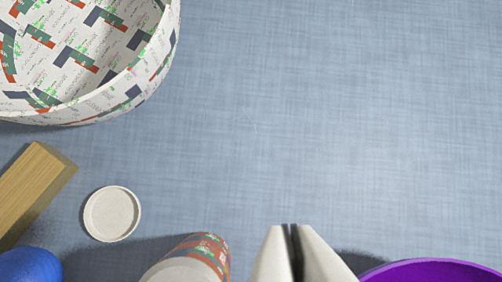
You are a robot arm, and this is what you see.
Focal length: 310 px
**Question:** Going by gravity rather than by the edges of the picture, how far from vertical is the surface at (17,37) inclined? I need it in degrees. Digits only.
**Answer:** 24

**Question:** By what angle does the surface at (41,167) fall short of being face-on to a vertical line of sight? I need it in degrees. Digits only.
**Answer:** 0

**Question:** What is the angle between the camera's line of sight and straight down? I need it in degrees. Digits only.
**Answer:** 11

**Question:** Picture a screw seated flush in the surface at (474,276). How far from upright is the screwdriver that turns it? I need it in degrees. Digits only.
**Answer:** 68

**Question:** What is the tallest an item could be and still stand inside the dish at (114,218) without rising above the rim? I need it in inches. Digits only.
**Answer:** 0.4

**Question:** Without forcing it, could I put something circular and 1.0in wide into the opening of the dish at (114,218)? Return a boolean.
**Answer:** True

